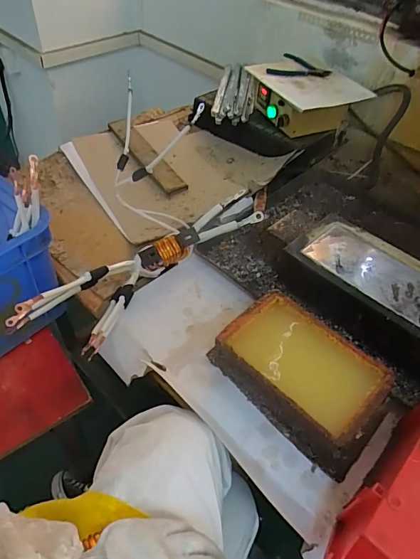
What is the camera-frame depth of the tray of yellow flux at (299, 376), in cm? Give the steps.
Edge pixels: (235, 319), (373, 434)
Physical size across the line of sight ≈ 23.9 cm
Apparent size = sqrt((373 - 235)^2 + (434 - 319)^2) = 180 px
Focal length ≈ 400 px
Distance from the camera = focal length * physical size / apparent size = 400 * 23.9 / 180 = 53.1 cm
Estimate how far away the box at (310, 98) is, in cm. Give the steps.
Edge pixels: (263, 114), (373, 92)
Physical size across the line of sight ≈ 27.2 cm
Apparent size = sqrt((373 - 263)^2 + (114 - 92)^2) = 112 px
Distance from the camera = focal length * physical size / apparent size = 400 * 27.2 / 112 = 97.1 cm
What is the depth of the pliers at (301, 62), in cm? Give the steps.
Edge pixels: (265, 70), (331, 72)
Physical size across the line of sight ≈ 16.0 cm
Apparent size = sqrt((331 - 265)^2 + (72 - 70)^2) = 66 px
Distance from the camera = focal length * physical size / apparent size = 400 * 16.0 / 66 = 97.0 cm
